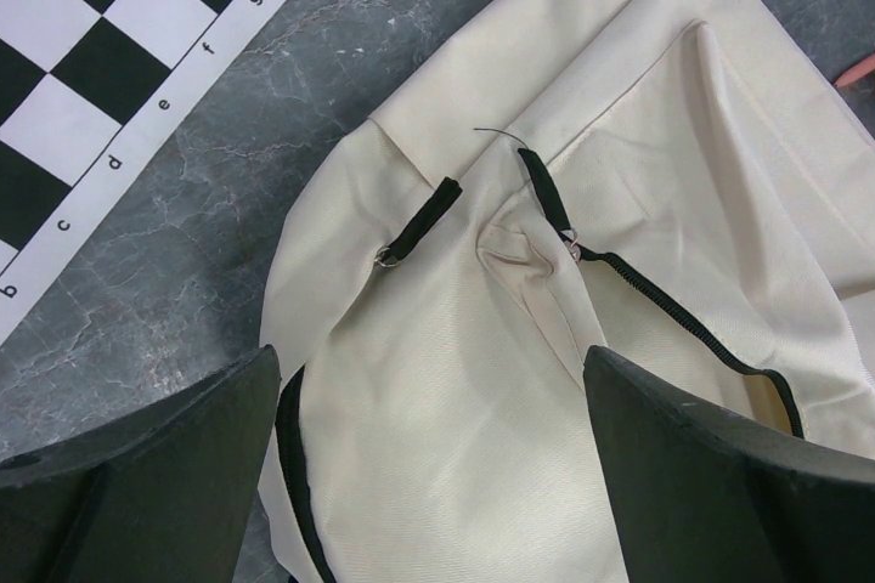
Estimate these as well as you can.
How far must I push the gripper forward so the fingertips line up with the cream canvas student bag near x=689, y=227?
12.0 centimetres along the approach axis.
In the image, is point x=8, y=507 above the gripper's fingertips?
No.
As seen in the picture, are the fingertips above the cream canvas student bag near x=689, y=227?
No.
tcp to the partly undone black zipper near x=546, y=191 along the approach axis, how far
Close to 11.5 centimetres.
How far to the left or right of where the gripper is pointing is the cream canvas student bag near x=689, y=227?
Should be 13.5 centimetres to the right.
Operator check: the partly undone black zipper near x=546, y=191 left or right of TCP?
I'd say right.
